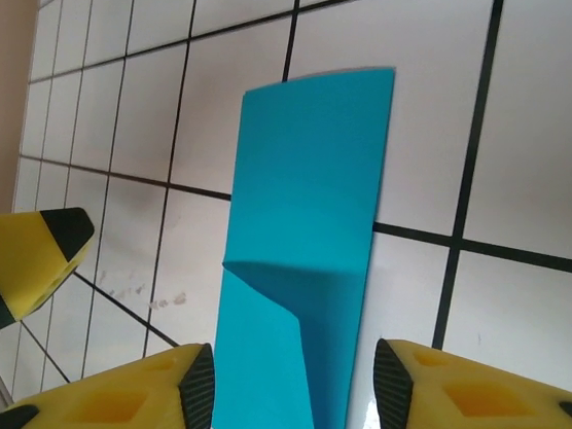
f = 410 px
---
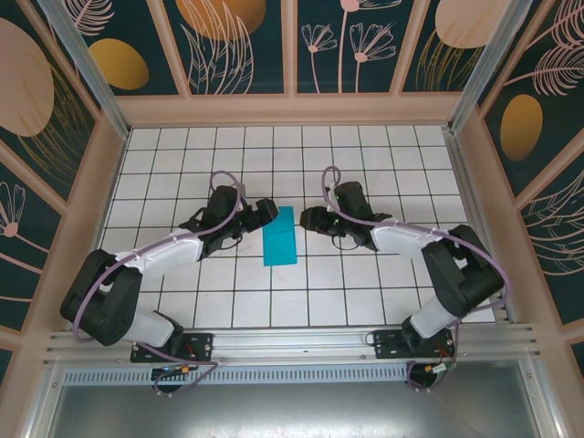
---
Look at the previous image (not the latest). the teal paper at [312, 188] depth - 19.1 cm
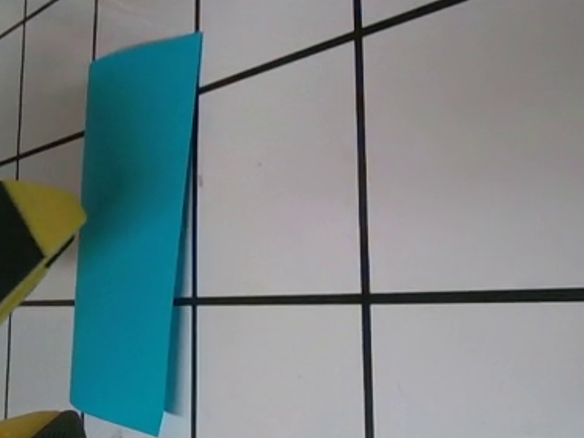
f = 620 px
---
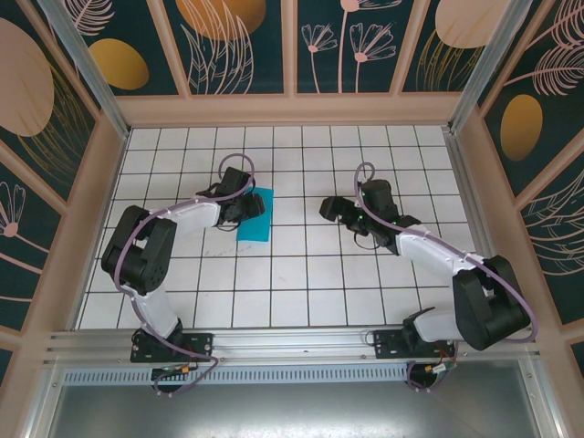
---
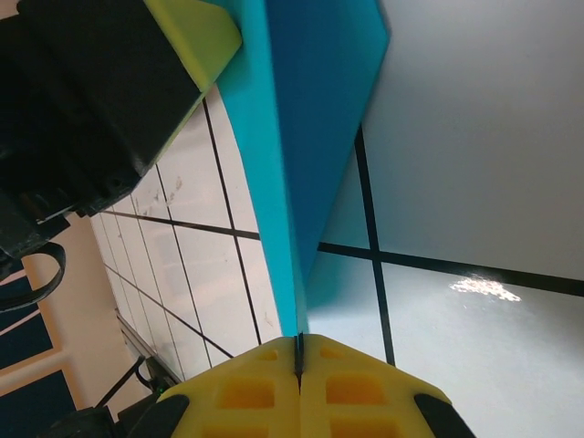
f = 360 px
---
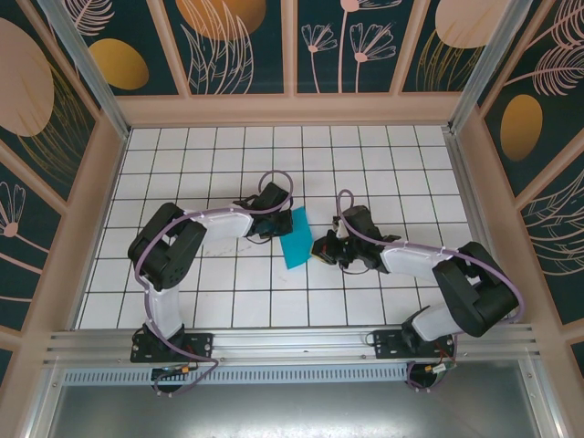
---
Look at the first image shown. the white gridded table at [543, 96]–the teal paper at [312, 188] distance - 9.7 cm
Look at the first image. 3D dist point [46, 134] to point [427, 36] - 47.2 cm
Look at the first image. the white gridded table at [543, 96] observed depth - 12.8 cm
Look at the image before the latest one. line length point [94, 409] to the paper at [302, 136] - 43.7 cm
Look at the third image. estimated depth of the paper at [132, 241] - 32.7 cm
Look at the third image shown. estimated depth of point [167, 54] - 32.0 cm
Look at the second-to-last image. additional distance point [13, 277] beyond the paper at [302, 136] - 46.1 cm
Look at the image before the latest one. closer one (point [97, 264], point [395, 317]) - Point [395, 317]
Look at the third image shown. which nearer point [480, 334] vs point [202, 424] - Point [480, 334]
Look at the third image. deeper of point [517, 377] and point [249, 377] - Point [249, 377]
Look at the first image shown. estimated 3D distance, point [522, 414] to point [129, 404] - 6.6 cm
